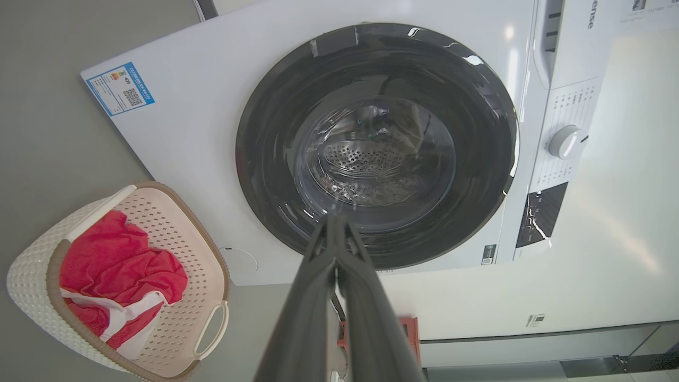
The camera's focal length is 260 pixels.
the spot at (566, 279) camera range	1.431 m
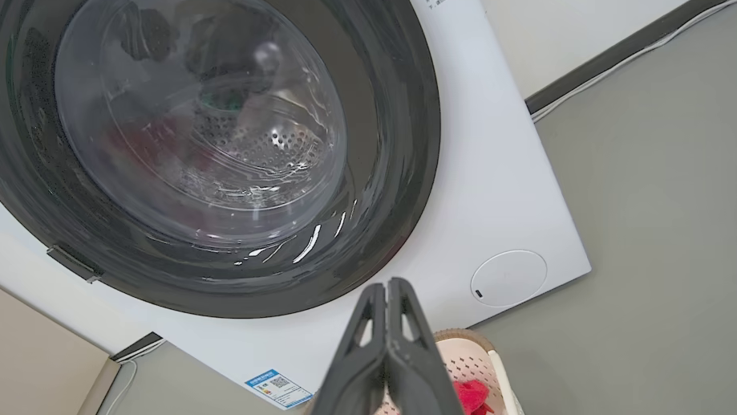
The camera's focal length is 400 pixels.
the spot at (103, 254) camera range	0.528 m
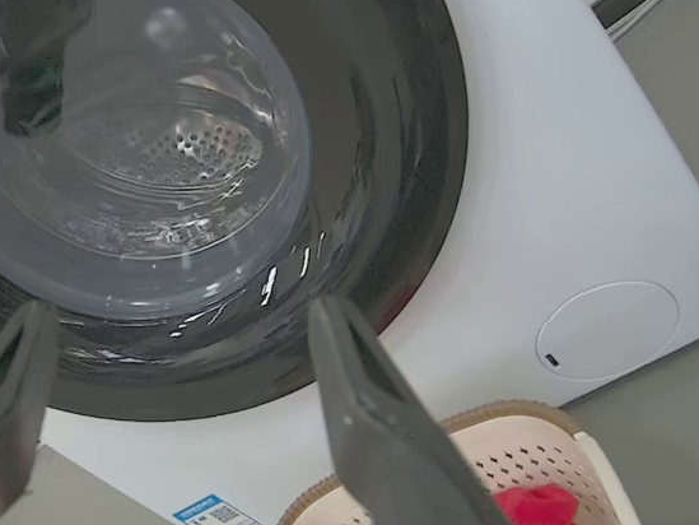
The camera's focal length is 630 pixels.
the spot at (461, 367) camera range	0.640 m
